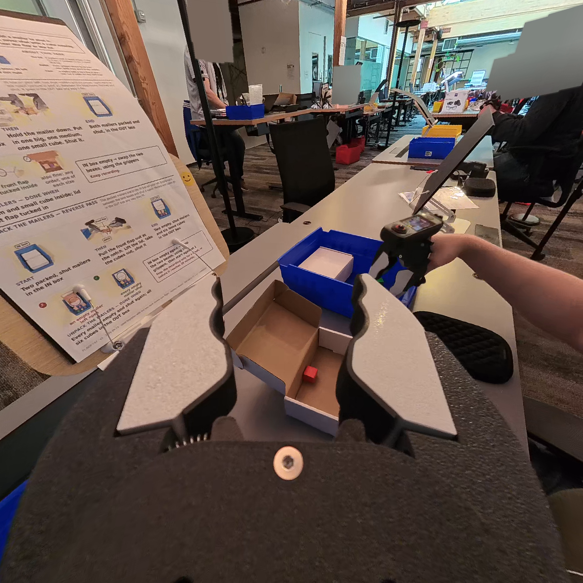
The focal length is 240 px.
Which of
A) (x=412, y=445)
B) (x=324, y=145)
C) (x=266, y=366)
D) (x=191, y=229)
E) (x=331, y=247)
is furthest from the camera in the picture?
(x=324, y=145)

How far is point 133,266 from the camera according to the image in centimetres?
37.5

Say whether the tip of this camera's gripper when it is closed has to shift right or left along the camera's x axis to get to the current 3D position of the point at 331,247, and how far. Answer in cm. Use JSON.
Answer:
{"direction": "right", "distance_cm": 11.8}

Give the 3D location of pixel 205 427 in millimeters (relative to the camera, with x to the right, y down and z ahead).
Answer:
(-24, 38, 68)

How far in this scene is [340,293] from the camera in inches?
20.69

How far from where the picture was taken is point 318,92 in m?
4.295

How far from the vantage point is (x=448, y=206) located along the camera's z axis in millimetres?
1106

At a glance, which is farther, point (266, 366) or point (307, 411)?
point (266, 366)

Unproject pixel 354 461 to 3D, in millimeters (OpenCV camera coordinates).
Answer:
(13, 35, 50)

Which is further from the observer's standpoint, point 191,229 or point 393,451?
point 191,229

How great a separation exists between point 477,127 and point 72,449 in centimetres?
107.6

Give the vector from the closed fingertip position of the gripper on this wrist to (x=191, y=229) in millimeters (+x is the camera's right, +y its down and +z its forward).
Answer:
(-183, -106, 306)

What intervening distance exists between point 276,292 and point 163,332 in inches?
14.69

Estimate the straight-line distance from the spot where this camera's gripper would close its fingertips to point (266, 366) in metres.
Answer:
0.274

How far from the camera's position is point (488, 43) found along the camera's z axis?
182.23 inches

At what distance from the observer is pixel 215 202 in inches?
129.79

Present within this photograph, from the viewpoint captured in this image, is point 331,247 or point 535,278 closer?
point 535,278

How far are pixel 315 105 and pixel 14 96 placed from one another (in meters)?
4.570

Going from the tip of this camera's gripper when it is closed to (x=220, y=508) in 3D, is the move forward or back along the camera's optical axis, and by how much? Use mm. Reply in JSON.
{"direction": "back", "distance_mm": 101}

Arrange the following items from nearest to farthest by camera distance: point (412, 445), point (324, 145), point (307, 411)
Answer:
point (412, 445) → point (307, 411) → point (324, 145)

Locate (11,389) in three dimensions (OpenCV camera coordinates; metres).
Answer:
(-1.449, 0.505, 1.265)

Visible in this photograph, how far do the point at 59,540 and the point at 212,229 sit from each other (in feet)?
1.610

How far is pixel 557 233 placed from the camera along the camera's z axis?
220.4 centimetres

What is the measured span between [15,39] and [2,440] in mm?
570

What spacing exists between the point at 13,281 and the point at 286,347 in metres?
0.354

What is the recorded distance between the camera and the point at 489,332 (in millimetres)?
489

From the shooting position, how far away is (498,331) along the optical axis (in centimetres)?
51.1
